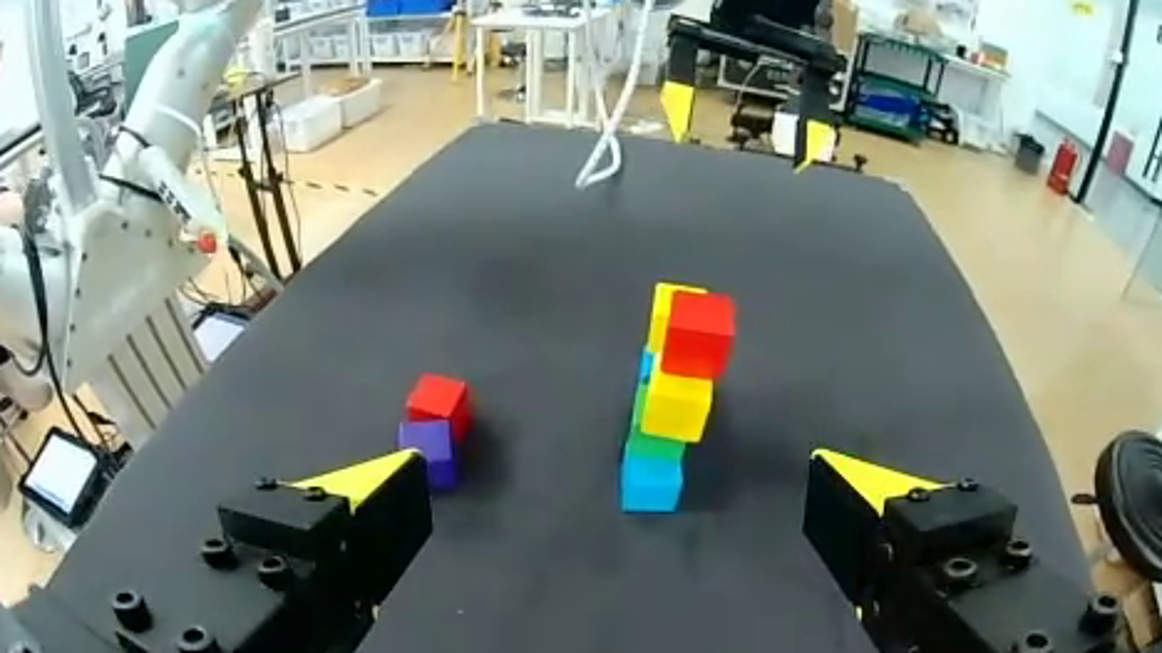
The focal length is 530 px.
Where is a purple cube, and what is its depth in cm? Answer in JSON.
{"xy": [418, 435], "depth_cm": 27.1}
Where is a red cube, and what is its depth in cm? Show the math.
Pixel: (701, 336)
Edges: (692, 376), (708, 293)
Size in pixels = √((708 − 692)² + (376 − 293)²) = 85 px
True size ≈ 4.0 cm
Distance from the camera = focal length × true size ÷ size in pixels = 530 × 4.0 ÷ 85 = 24.9 cm
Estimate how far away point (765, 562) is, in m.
0.25
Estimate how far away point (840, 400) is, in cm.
36.3
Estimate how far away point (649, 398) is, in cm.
24.5
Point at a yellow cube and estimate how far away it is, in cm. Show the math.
Pixel: (679, 403)
Edges: (647, 397), (709, 415)
Size in pixels = √((709 − 647)² + (415 − 397)²) = 65 px
True size ≈ 3.1 cm
Distance from the camera = focal length × true size ÷ size in pixels = 530 × 3.1 ÷ 65 = 25.3 cm
